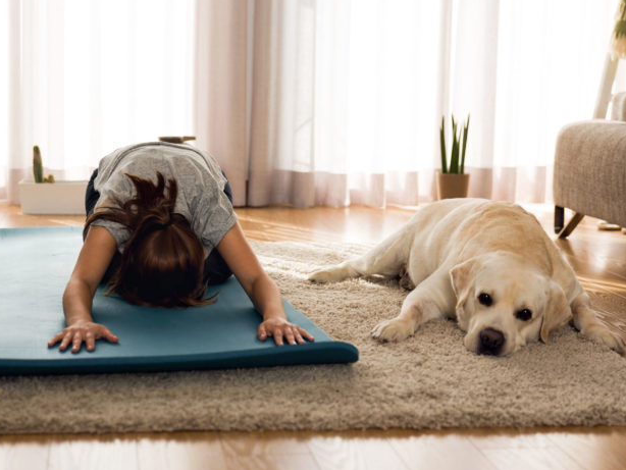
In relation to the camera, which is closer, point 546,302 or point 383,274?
point 546,302

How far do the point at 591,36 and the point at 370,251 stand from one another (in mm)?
2992

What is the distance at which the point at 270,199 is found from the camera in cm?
481

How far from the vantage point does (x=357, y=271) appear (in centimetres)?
290

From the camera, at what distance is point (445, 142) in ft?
15.1

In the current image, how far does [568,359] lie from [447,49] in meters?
3.10

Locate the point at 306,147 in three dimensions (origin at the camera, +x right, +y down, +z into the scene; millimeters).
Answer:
(-38, -503, 4700)

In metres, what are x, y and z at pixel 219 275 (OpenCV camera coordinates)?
(-0.30, 0.13, 2.61)

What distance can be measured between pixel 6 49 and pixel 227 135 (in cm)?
126

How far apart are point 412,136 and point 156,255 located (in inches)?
122

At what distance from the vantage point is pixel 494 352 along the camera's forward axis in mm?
2111

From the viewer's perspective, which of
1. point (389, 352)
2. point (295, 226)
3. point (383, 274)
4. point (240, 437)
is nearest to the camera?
point (240, 437)

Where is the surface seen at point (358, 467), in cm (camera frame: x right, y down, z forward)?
(8, 43, 152)

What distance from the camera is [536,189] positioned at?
16.9ft

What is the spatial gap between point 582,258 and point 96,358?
2409 mm

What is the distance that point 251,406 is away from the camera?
5.55 ft

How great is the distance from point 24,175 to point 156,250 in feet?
8.73

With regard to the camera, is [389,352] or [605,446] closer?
[605,446]

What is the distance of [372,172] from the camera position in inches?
190

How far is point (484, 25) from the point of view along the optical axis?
16.0ft

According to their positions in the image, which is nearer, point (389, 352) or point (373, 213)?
point (389, 352)

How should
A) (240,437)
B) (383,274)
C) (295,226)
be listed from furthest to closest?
(295,226)
(383,274)
(240,437)

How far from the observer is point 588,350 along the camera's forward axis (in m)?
2.21
